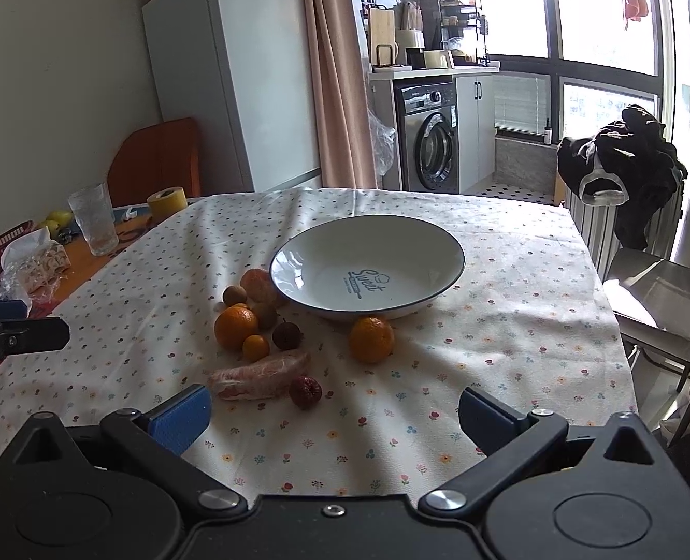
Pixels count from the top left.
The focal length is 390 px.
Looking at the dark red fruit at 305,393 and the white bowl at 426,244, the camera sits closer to the dark red fruit.
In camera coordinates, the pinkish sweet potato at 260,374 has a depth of 29.8 cm.
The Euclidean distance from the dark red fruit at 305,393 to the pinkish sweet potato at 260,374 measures 4.1 cm.
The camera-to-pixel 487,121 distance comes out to 244.8 cm.
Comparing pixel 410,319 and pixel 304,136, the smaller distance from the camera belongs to pixel 410,319.
